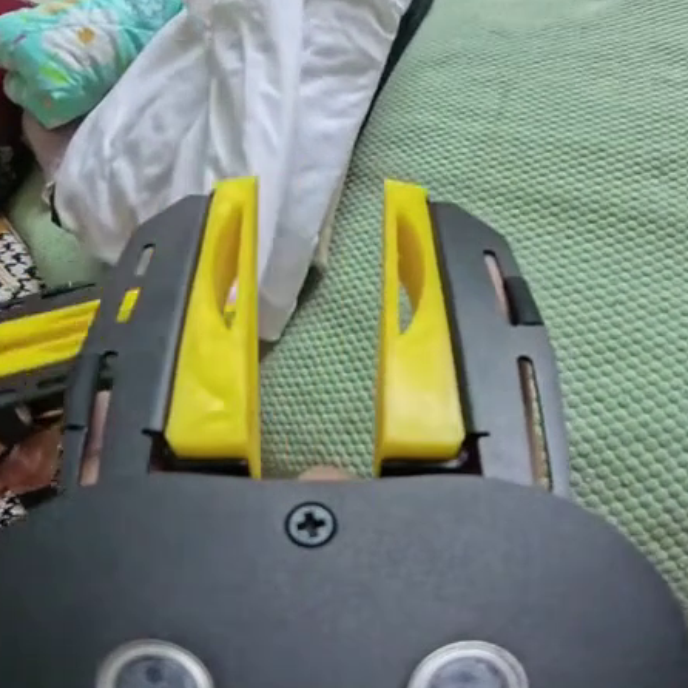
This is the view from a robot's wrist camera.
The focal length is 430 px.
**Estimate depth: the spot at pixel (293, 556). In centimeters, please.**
Roughly 5.3cm

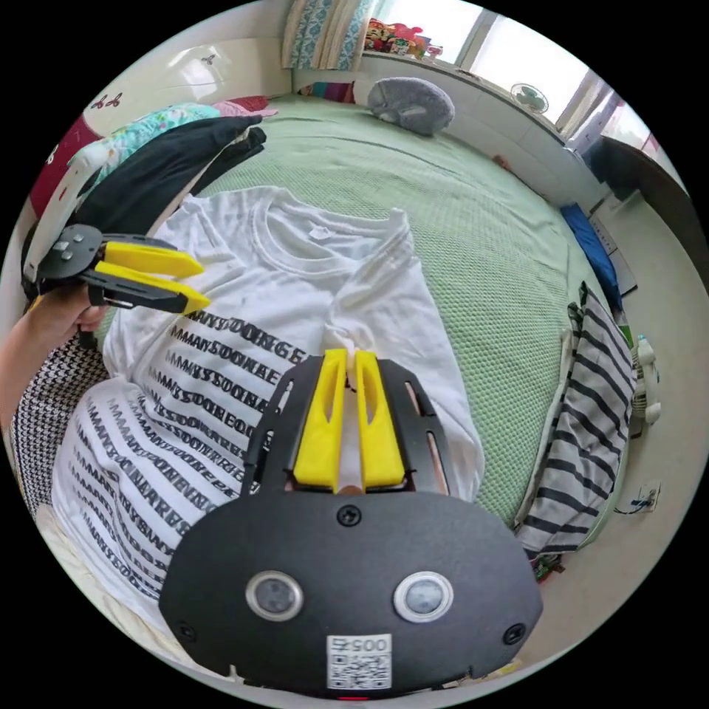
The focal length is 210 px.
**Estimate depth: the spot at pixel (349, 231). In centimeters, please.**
Roughly 24.1cm

